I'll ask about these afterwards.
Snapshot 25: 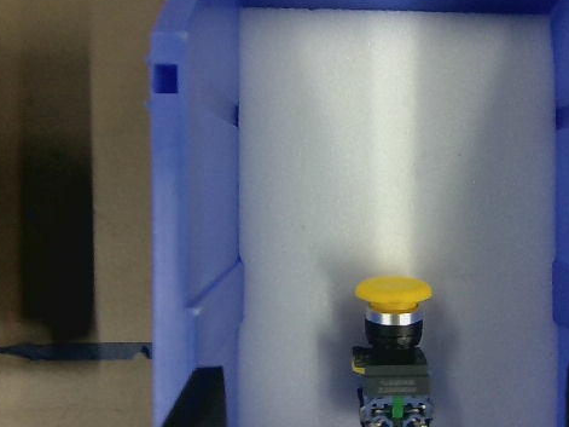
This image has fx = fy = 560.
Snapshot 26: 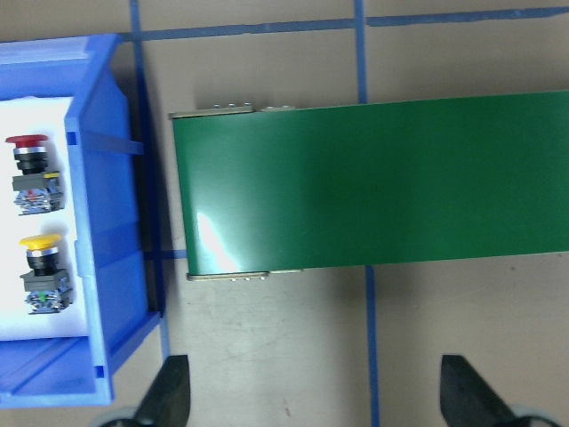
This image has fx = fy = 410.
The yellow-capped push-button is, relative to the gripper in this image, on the left.
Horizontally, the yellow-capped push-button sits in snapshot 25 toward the right.
